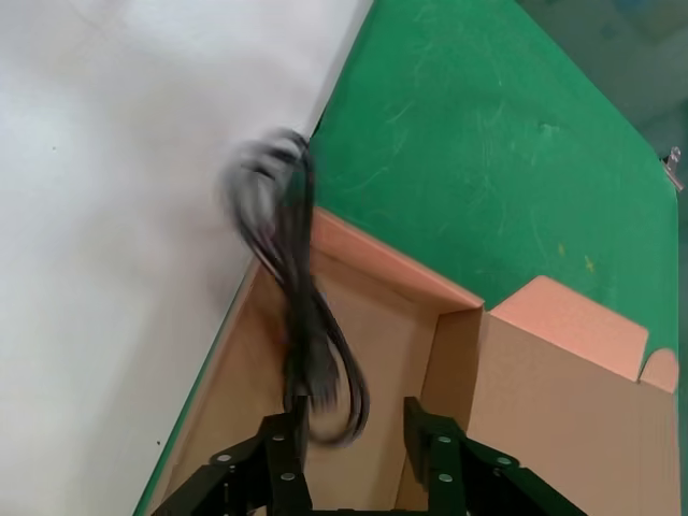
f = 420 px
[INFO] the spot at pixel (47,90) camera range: 10.5 inches.
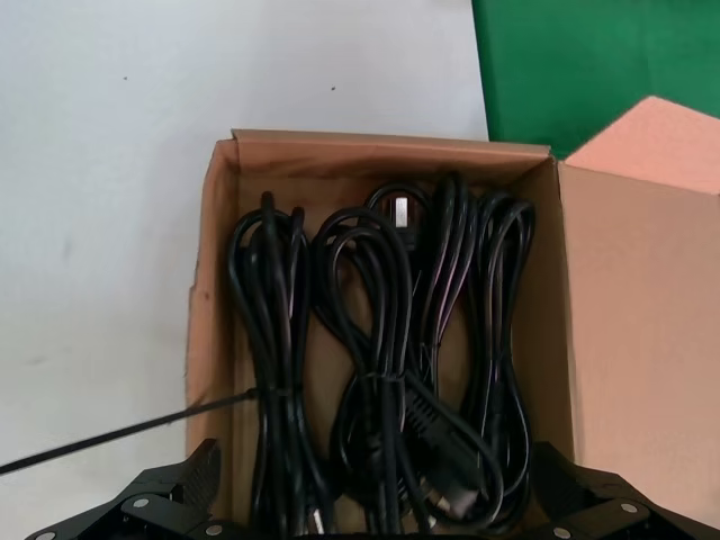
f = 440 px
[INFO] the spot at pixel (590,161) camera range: 9.9 inches.
